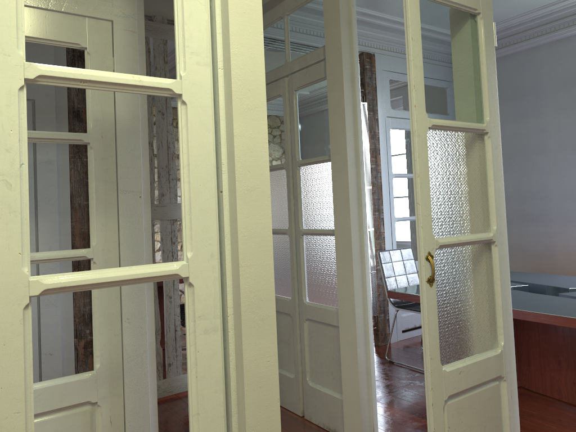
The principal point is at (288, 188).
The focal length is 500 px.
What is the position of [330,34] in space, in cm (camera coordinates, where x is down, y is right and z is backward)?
(-84, 23, -273)

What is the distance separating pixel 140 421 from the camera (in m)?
1.92

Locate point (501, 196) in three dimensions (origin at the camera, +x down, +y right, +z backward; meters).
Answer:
(0.03, 0.86, -2.00)

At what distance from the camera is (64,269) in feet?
10.6

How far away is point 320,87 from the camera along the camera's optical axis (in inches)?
117

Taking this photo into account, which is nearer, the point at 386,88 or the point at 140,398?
the point at 140,398

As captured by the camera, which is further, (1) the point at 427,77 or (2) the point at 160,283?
(2) the point at 160,283

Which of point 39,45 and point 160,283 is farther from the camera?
point 160,283

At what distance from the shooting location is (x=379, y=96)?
15.9ft

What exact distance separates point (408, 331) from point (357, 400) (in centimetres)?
244

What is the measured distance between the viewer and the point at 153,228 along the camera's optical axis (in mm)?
3577

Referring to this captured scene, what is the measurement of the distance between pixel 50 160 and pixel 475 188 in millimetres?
2593

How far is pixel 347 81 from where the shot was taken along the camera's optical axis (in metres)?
2.66

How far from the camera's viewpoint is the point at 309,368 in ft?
10.1

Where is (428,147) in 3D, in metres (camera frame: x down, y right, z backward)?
(-0.15, 0.50, -1.79)

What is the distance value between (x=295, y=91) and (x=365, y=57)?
1.85m

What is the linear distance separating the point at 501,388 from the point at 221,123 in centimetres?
154

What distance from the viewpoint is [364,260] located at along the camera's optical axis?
265 cm

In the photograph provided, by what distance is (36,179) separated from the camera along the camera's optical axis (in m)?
3.18

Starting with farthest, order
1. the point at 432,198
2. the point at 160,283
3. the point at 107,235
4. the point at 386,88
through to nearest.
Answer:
the point at 386,88
the point at 160,283
the point at 107,235
the point at 432,198

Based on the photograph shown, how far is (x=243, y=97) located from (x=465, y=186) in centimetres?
104

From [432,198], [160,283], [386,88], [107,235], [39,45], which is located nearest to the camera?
[432,198]

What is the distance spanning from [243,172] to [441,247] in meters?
0.90
